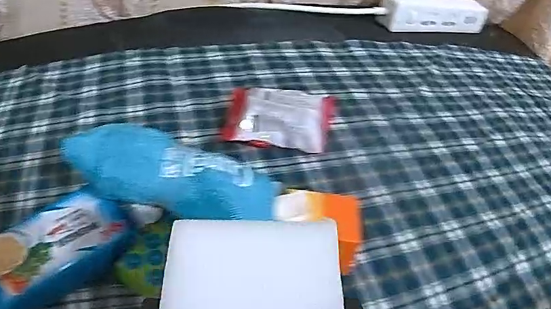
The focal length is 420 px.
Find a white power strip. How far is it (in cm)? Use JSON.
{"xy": [435, 12], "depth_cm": 47.2}
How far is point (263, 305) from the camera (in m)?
0.11
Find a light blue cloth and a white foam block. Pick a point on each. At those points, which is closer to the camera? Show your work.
Light blue cloth: pixel (171, 174), depth ~ 18.9 cm
White foam block: pixel (252, 299), depth ~ 10.7 cm
Compare the depths: 10.7 < 18.9
Answer: white foam block
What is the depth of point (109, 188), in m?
0.19
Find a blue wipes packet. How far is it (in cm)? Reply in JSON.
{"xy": [42, 259], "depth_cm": 18.8}
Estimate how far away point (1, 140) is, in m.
0.28
